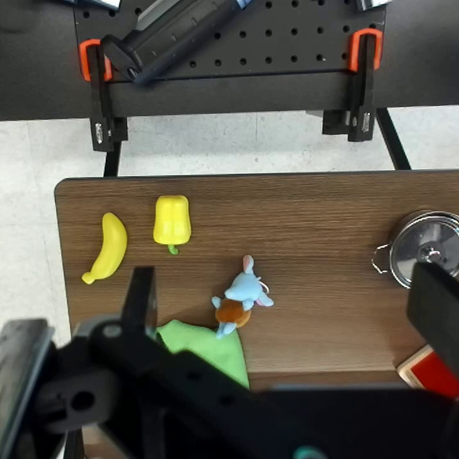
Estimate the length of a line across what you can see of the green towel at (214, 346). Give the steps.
Physical size ~ 12.2 cm
Opposite edges: (166, 323), (244, 361)
Apparent size = sqrt((244 - 166)**2 + (361 - 323)**2) = 87 px
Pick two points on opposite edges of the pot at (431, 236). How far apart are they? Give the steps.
Physical size ~ 9.1 cm
Opposite edges: (402, 218), (457, 274)
Apparent size = sqrt((457 - 402)**2 + (274 - 218)**2) = 78 px
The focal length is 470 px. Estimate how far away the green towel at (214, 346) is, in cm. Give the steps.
Depth = focal length * physical size / apparent size = 470 * 12.2 / 87 = 65.9 cm
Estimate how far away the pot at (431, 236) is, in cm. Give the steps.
Depth = focal length * physical size / apparent size = 470 * 9.1 / 78 = 54.8 cm
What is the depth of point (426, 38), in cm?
47.2
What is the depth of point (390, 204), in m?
0.579
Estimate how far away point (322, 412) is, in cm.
8.9
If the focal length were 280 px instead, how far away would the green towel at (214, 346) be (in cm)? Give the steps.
Depth = focal length * physical size / apparent size = 280 * 12.2 / 87 = 39.3 cm
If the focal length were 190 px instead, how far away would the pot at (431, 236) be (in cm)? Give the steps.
Depth = focal length * physical size / apparent size = 190 * 9.1 / 78 = 22.2 cm
